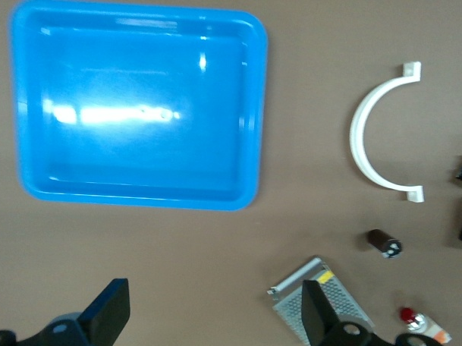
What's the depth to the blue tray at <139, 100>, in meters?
0.421
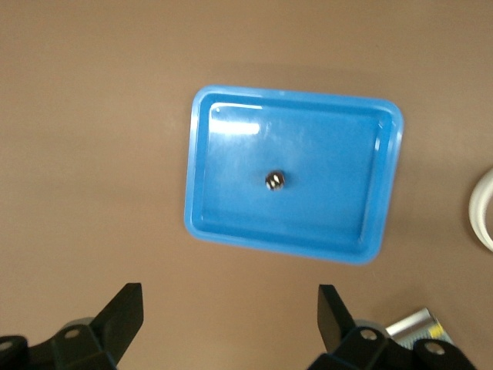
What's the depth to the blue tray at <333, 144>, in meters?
0.498
